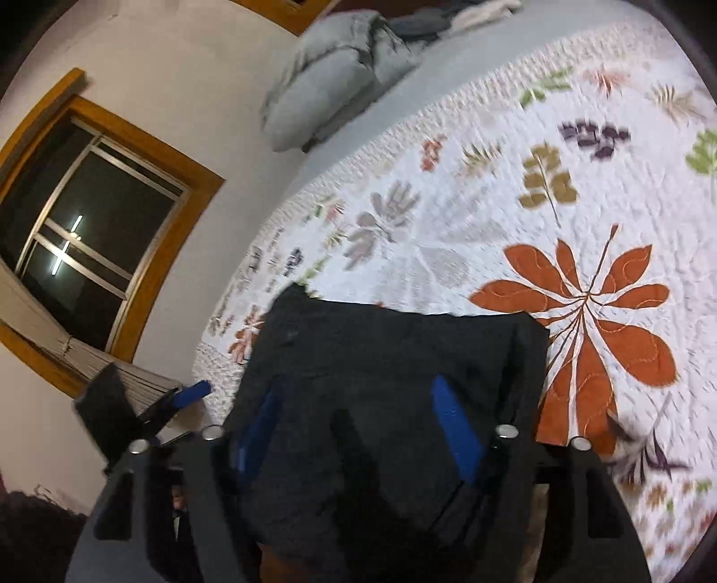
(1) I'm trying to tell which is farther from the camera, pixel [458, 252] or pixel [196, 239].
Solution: Pixel [196, 239].
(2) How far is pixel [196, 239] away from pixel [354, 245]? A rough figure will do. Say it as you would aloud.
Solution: One thousand four hundred sixty-four millimetres.
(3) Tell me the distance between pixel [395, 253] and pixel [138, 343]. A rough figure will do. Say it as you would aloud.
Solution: One thousand six hundred thirty-six millimetres.
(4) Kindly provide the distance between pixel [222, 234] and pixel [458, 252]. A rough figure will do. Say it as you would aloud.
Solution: One thousand six hundred ninety-eight millimetres.
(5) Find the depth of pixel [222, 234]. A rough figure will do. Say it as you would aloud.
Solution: One thousand five hundred seventy-three millimetres.
